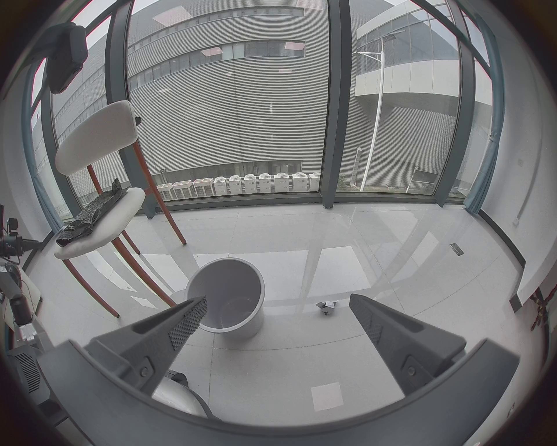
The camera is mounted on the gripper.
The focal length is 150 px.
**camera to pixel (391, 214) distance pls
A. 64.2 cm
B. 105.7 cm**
B

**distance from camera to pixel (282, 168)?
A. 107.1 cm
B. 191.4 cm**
A

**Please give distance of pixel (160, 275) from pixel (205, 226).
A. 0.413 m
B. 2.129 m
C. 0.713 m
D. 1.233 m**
A

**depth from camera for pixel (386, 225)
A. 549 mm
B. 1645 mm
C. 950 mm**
C

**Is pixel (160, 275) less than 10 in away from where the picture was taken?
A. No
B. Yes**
A

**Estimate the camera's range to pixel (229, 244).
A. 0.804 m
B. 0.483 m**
A

